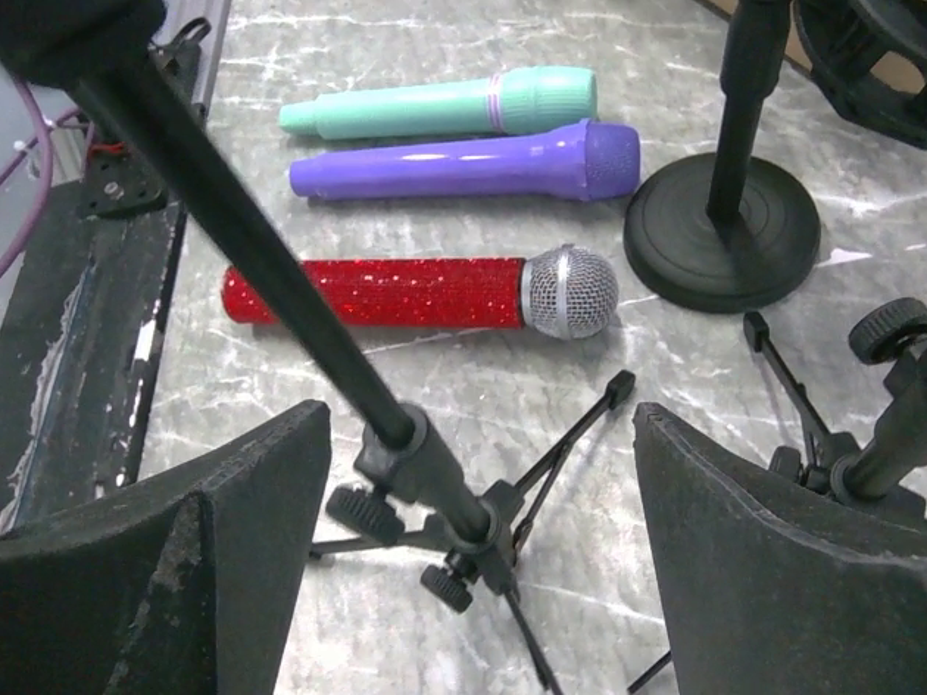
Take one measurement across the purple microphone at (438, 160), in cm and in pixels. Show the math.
Actual size ≈ 22.5 cm
Edges: (302, 160), (639, 160)
Apparent size = 639 - 302 = 337 px
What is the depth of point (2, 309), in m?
0.449
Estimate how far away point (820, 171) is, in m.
0.390
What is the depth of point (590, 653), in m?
0.281
